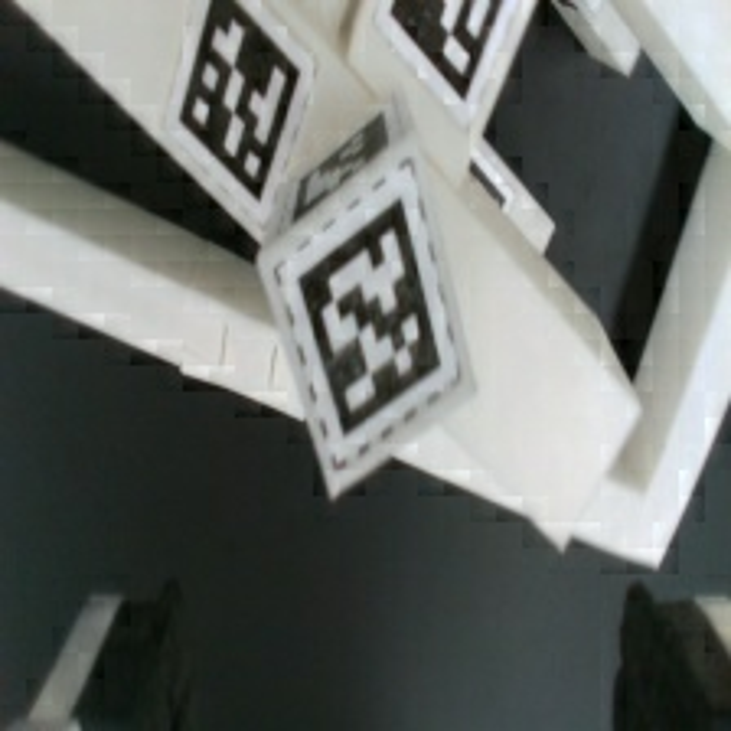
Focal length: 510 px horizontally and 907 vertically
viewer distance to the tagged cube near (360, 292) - 9.1 cm.
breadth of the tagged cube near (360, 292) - 3.0 cm.
